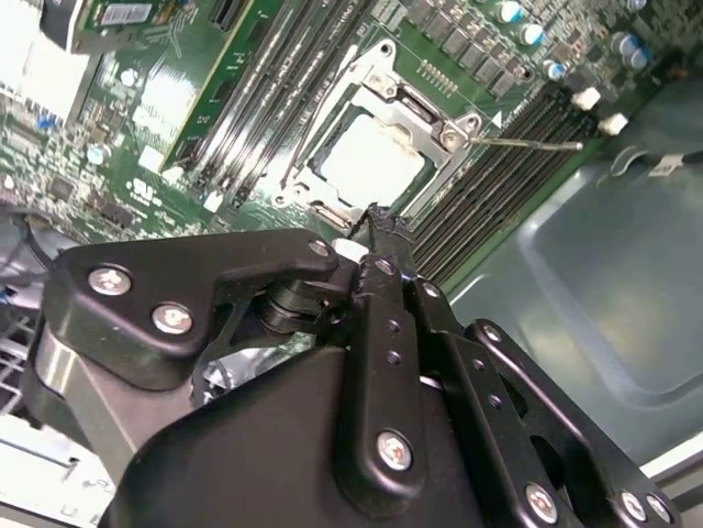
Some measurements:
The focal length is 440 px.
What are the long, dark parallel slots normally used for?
They normally hold memory modules.
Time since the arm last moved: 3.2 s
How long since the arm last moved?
3.2 seconds
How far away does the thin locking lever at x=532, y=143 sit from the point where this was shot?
About 22.3 centimeters
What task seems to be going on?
Working on a computer motherboard's processor socket.
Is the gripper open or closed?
The gripper looks closed, or nearly so, with its fingertips close together.
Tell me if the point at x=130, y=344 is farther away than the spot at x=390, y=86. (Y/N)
N
